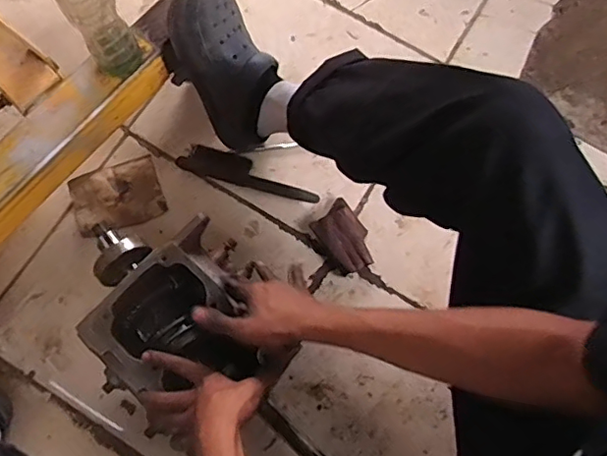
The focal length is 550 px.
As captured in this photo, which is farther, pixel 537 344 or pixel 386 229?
pixel 386 229

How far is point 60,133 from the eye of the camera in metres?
0.73

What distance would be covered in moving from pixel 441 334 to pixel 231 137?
1.662 feet

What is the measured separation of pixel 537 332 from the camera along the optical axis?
0.44 metres

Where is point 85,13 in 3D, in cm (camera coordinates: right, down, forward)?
(-25.3, -25.0, 63.7)

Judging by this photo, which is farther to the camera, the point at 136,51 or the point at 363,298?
the point at 363,298

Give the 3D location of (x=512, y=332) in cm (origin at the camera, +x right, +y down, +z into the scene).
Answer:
(17.3, 8.7, 45.3)

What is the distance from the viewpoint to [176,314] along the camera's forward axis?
2.240 ft

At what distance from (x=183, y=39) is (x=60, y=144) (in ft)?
0.72

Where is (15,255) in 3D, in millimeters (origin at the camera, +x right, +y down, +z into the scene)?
(-454, 43, 862)

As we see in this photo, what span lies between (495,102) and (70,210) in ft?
2.19

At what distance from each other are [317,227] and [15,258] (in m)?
0.48

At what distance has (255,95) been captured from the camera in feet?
2.69

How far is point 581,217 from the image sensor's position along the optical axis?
1.588 feet

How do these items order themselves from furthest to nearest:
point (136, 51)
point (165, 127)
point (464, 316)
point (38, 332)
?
point (165, 127) → point (38, 332) → point (136, 51) → point (464, 316)

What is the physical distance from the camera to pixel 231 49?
771 millimetres

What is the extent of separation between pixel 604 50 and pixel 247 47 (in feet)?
2.17

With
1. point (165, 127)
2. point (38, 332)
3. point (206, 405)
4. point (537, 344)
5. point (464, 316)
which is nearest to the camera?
point (537, 344)

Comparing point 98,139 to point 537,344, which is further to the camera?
point 98,139

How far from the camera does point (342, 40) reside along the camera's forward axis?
3.189 feet

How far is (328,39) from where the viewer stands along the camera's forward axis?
0.97 m

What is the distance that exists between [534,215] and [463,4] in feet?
2.14

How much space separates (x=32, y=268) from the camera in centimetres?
86.1
